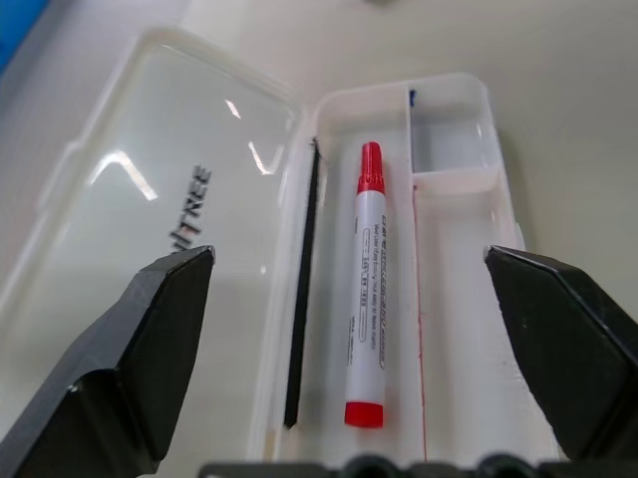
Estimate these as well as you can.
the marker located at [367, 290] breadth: 13 mm.
